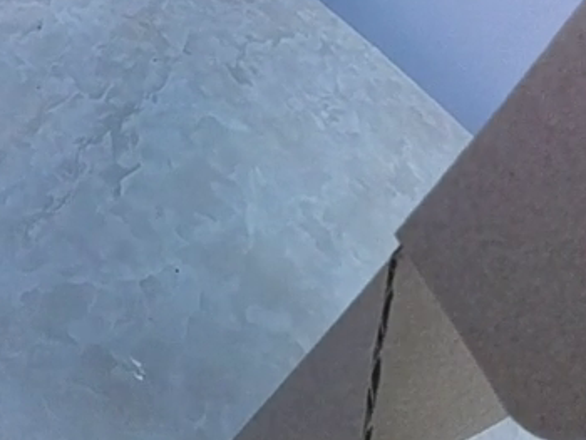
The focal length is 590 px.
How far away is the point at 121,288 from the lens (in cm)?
26.5

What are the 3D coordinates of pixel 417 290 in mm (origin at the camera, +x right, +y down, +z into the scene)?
(17, 10, 80)

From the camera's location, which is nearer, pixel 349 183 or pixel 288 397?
pixel 288 397

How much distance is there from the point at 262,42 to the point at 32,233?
0.841 ft

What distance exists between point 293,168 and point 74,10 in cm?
18.5

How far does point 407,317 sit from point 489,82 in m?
0.527

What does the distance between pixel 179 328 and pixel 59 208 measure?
8.4 cm

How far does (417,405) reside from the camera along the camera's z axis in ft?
0.395

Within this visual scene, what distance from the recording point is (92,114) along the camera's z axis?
32.1 centimetres

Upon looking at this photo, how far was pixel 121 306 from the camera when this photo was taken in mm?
259

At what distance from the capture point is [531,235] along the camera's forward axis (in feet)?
0.204

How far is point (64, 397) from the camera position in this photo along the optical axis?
22.1 centimetres

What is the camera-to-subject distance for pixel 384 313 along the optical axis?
0.082m

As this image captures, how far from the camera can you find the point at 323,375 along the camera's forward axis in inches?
3.56

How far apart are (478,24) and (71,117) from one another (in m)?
0.400

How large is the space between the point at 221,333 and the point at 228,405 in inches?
1.44

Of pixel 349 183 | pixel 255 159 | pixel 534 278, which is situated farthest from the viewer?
pixel 349 183

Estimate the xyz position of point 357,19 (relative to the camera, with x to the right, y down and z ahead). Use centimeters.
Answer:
(6.9, -21.3, 60.1)

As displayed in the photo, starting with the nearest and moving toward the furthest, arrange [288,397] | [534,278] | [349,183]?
[534,278] < [288,397] < [349,183]

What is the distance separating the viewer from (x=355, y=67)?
1.613ft

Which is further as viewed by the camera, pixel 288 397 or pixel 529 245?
pixel 288 397

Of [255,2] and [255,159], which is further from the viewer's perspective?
[255,2]

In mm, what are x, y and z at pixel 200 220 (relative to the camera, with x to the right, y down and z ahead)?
(-49, 0, 311)
